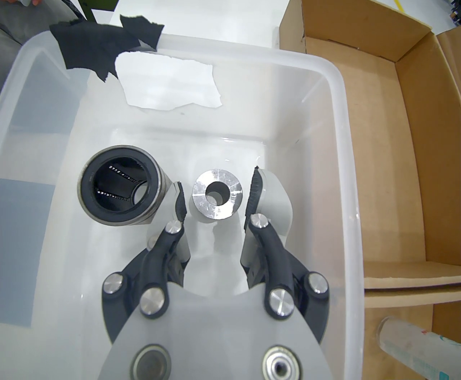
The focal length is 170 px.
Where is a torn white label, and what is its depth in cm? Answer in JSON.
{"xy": [154, 81], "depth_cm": 12.5}
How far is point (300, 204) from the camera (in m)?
0.132
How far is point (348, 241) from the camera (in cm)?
8.9
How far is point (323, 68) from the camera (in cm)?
10.7
